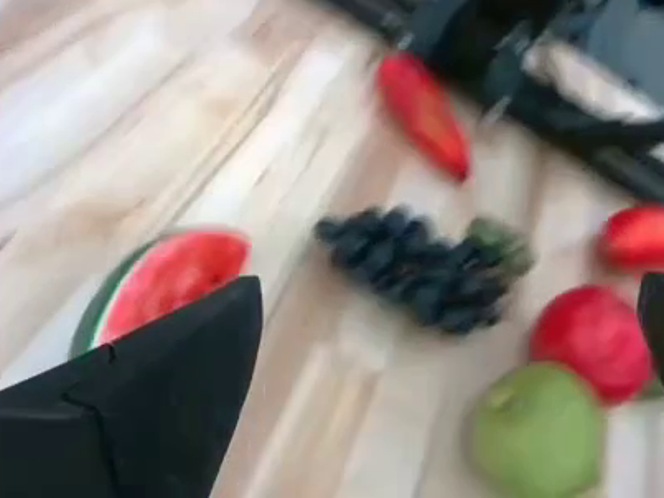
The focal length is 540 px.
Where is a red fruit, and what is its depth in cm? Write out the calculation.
Position in the image: (414, 93)
Endpoints: (384, 58), (468, 170)
Span in pixels = √((468 − 384)² + (170 − 58)²) = 140 px
Actual span ≈ 12.2 cm
Distance from the camera = focal length × actual span ÷ span in pixels = 540 × 12.2 ÷ 140 = 47.1 cm
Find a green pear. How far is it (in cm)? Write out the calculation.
Position in the image: (537, 418)
Endpoints: (472, 430), (602, 430)
Span in pixels = 602 − 472 = 130 px
Actual span ≈ 7.5 cm
Distance from the camera = focal length × actual span ÷ span in pixels = 540 × 7.5 ÷ 130 = 31.2 cm
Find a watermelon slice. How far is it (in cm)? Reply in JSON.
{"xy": [187, 264], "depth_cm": 29.0}
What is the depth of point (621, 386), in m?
0.345
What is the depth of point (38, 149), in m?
0.318
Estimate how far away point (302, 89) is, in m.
0.434
